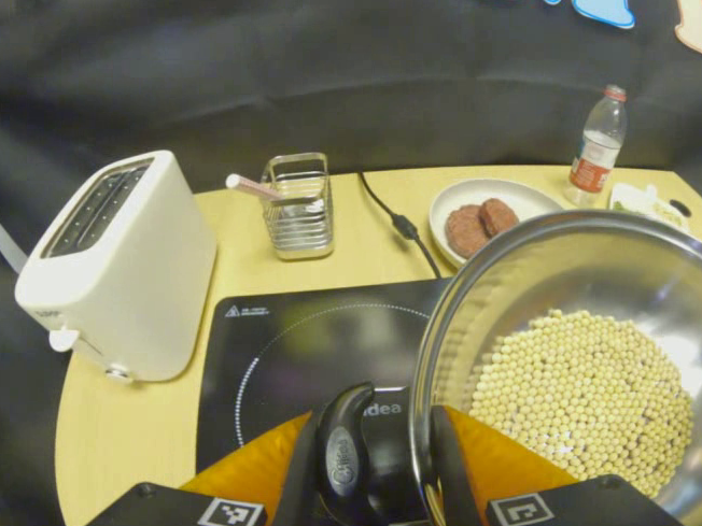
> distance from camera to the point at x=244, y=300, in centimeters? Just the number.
33.1
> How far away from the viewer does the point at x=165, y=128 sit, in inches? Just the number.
17.2
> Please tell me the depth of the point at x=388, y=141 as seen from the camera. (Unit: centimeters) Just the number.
52.2
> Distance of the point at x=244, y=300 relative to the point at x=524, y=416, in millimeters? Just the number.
272
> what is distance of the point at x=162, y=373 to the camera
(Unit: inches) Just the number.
12.0
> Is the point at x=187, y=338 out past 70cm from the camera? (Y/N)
N
